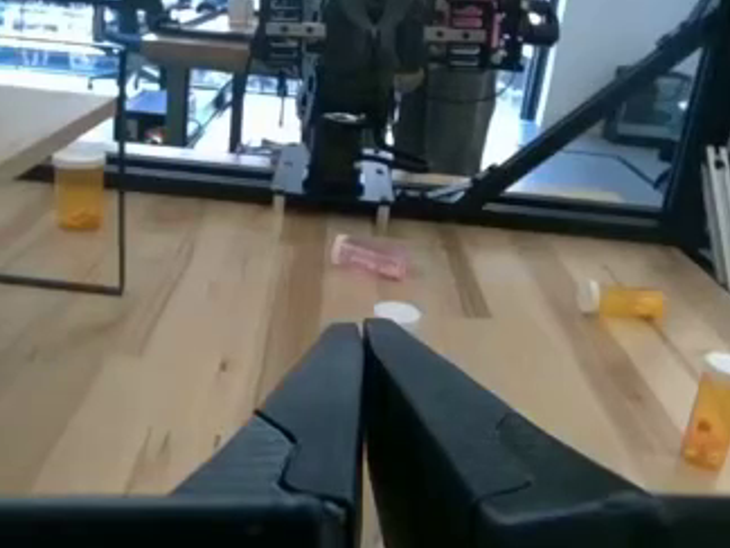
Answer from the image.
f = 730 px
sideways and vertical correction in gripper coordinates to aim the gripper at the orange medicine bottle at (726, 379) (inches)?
Move 8.6 in to the right and 6.0 in down.
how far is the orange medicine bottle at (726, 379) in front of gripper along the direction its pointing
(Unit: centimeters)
23.7 cm along the approach axis.
